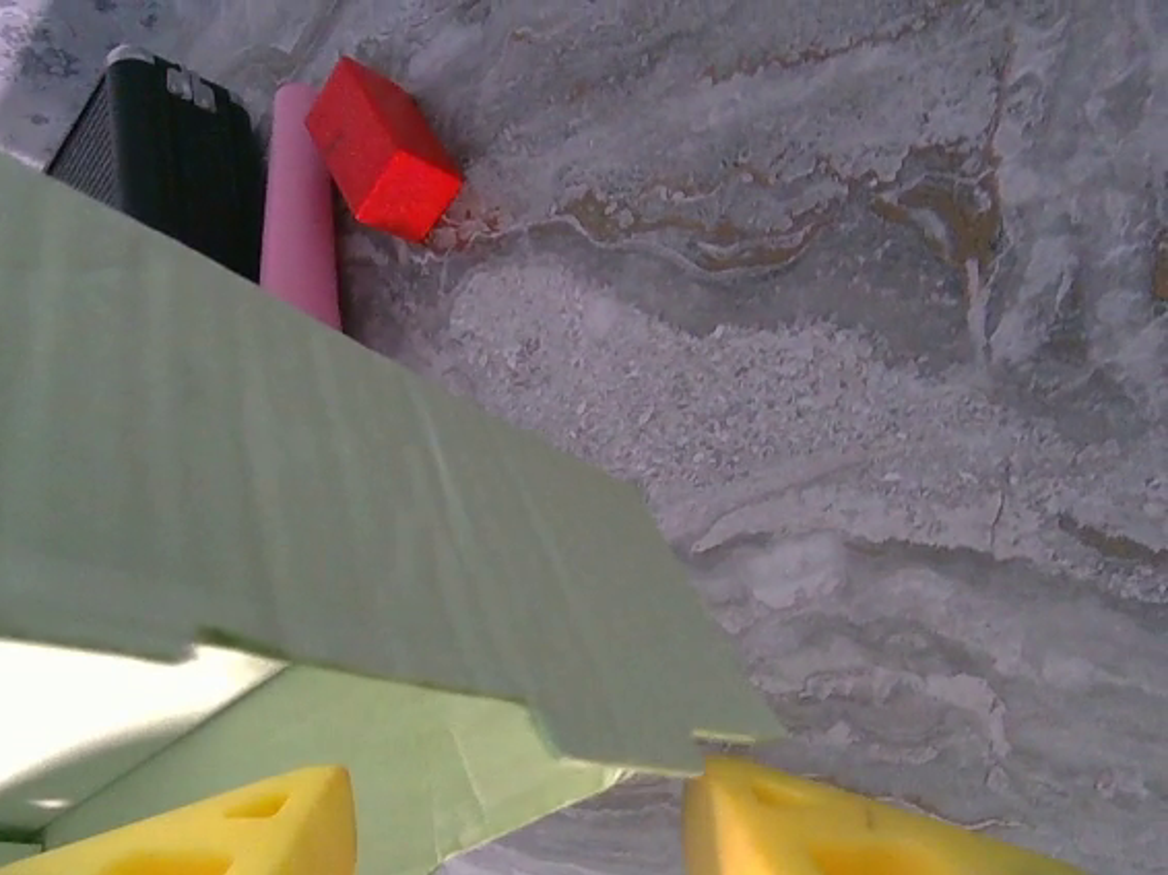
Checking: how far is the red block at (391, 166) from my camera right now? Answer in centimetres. 26.2
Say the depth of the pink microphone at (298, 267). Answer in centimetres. 29.9
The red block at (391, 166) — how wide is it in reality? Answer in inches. 1.5
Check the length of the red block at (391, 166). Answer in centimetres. 6.5
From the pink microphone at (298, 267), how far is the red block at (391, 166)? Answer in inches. 2.3
